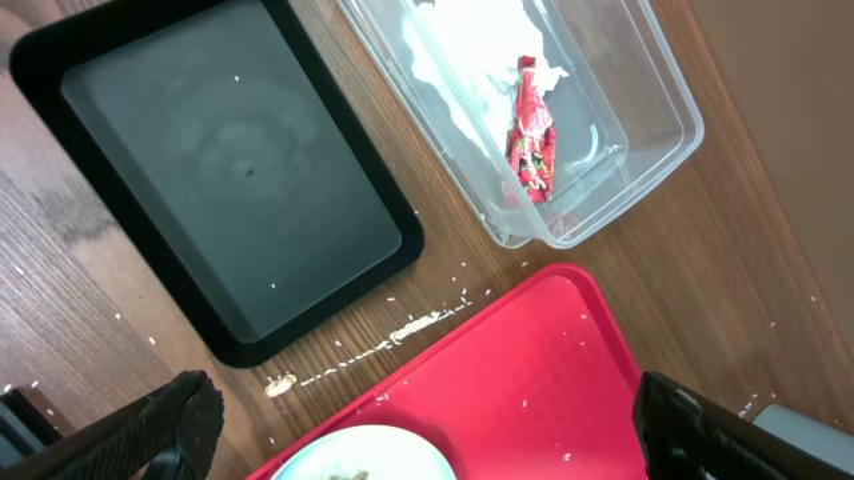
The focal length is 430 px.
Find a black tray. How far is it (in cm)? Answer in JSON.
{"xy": [215, 140], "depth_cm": 35.0}
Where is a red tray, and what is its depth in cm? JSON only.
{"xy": [514, 394], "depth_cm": 43.1}
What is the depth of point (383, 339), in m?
0.393
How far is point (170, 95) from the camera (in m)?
0.341
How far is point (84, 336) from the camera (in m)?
0.326
